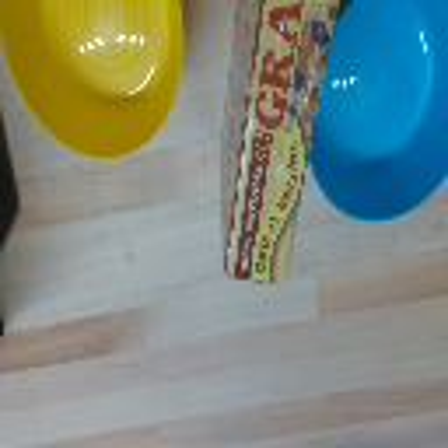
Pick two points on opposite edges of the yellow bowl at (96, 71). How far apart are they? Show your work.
Real span: about 11.3 cm
Edge pixels: (15, 78), (180, 78)
Apparent span = 180 - 15 = 165 px
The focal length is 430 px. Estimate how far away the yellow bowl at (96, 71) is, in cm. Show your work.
Distance from the camera = focal length * real span / apparent span = 430 * 11.3 / 165 = 29.4 cm
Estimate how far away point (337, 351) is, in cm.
42.4
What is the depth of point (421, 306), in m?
0.41
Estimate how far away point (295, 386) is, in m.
0.44
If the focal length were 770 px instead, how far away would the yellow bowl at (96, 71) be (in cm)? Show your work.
Distance from the camera = focal length * real span / apparent span = 770 * 11.3 / 165 = 52.7 cm
